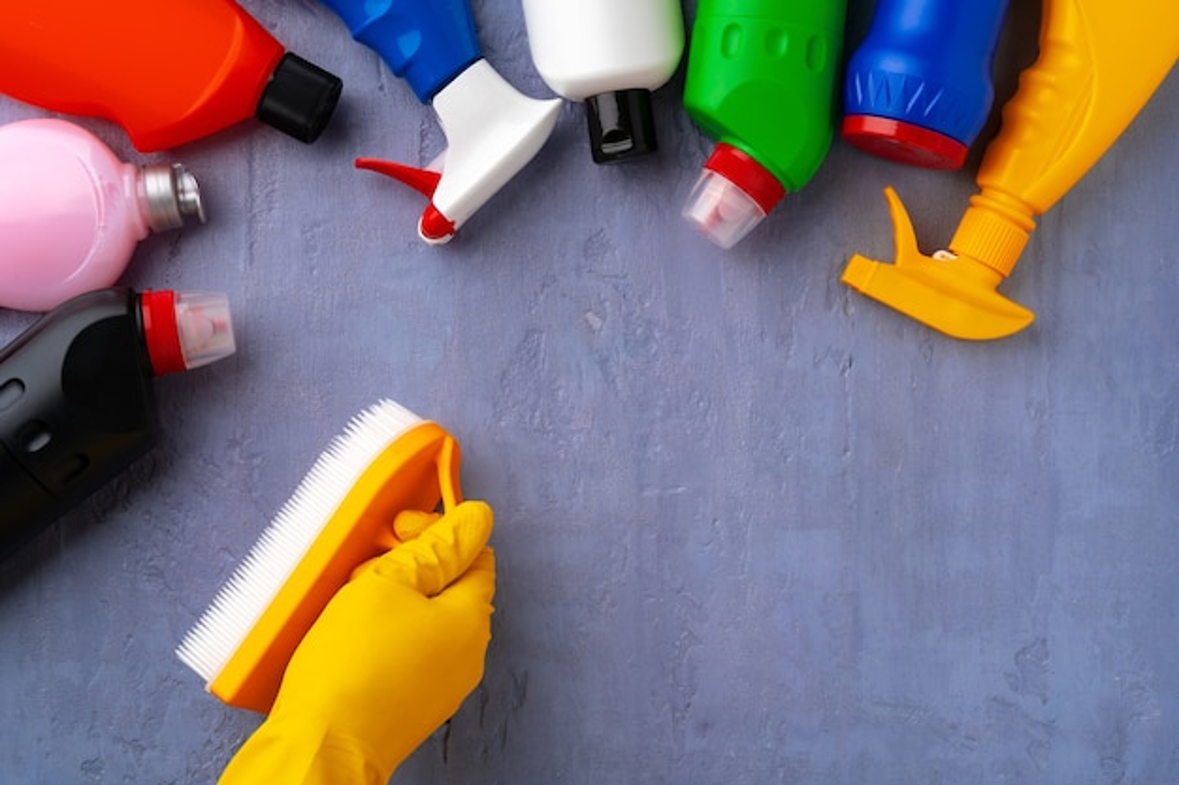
Q1. In this picture, how far from the camera is the yellow scrub brush at x=321, y=548?
A) 0.923 meters
B) 4.206 meters
C) 8.979 meters
D) 1.971 meters
A1. A

Q2. What distance is there between the point at x=387, y=386 and the white bristle at x=292, y=535?
A) 0.216 meters
B) 0.091 meters
C) 0.059 meters
D) 0.140 meters
A2. B

Q3. Determine the distance from the black bottle cap at x=300, y=98 to the yellow spray trigger at x=936, y=287.
A) 0.499 meters
B) 0.327 meters
C) 0.763 meters
A3. B

Q4. Along the viewing direction, how far away is the red bottle cap at x=904, y=142?
A) 1.338 meters
B) 0.932 meters
A4. B

Q5. What's the z-distance of the white bristle at x=292, y=535 from the camera?
A) 1.421 meters
B) 0.409 meters
C) 0.938 meters
D) 0.620 meters
A5. C

